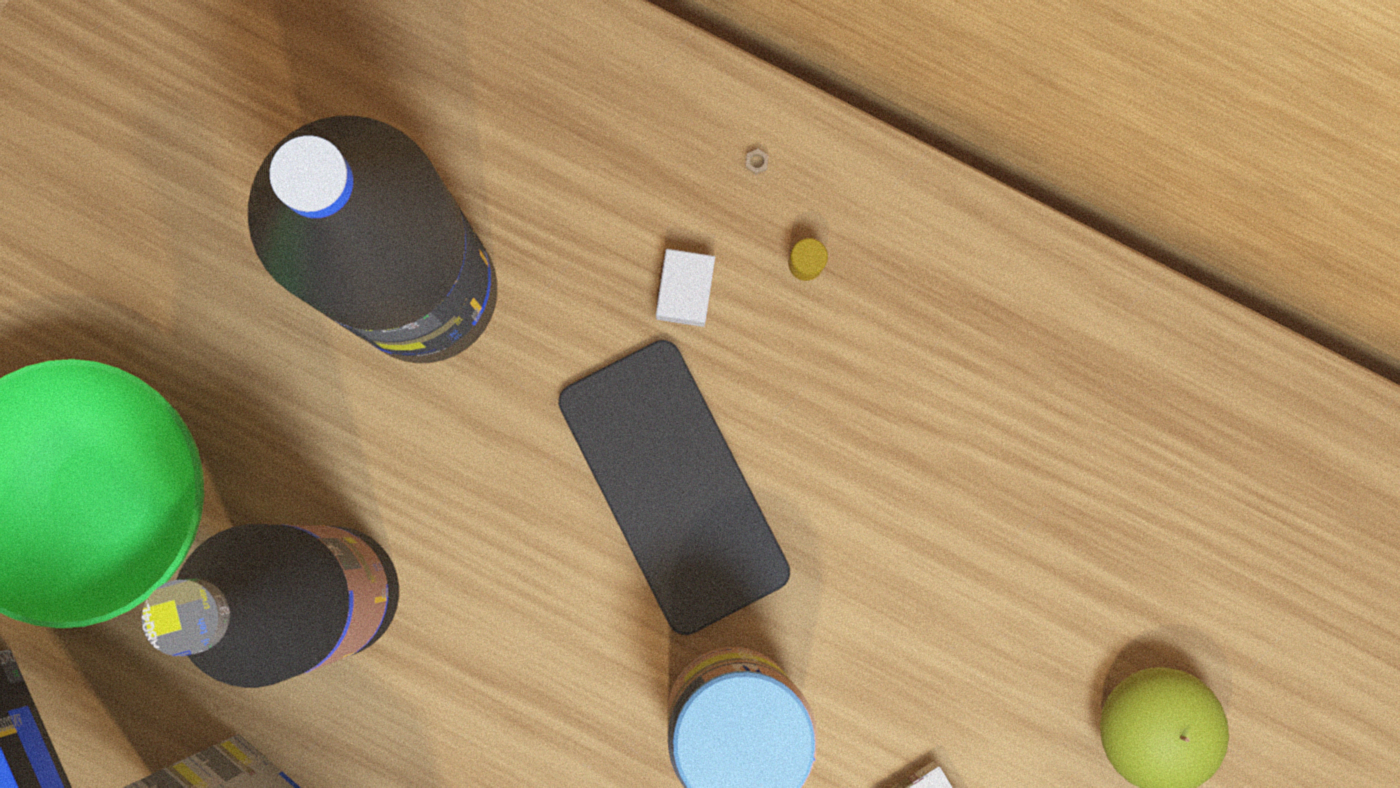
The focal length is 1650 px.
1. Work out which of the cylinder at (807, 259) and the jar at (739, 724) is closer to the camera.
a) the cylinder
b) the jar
b
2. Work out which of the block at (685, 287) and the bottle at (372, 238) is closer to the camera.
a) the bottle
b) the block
a
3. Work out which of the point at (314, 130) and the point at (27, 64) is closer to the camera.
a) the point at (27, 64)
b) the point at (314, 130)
b
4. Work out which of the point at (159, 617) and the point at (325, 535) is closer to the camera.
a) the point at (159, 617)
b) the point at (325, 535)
a
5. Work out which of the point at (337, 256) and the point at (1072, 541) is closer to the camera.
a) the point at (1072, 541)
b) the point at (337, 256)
b
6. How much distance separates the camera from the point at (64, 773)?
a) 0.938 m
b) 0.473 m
a
